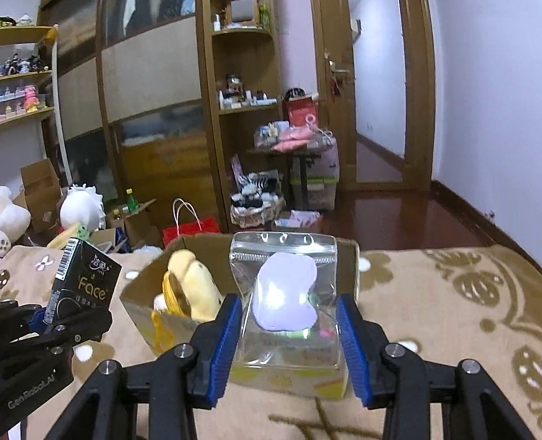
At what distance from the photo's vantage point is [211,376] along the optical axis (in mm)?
69

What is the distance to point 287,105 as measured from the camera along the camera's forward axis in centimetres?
160.6

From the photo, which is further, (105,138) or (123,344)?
(105,138)

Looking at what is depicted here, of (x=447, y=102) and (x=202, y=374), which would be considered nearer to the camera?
(x=202, y=374)

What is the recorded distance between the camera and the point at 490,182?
1.15 meters

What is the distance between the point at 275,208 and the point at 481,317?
1179mm

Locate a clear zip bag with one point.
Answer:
(286, 291)

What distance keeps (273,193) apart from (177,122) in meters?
0.69

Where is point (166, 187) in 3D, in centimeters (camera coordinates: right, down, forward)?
(-64.2, -20.3, 153.1)

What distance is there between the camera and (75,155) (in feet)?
4.86

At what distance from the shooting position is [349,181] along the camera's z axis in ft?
6.46

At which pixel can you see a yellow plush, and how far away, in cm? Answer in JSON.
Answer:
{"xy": [192, 283], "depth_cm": 26.1}

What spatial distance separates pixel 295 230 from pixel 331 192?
490 mm

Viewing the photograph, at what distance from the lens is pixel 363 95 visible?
1718mm

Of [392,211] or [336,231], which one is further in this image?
[392,211]

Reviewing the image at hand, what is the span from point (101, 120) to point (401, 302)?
1.74 meters

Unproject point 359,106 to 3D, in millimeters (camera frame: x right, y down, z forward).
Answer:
(643, -852, 1761)

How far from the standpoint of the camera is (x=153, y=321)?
0.22m

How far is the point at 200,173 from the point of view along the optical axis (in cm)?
146.6

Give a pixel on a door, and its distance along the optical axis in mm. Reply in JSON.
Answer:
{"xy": [376, 99], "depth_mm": 1713}
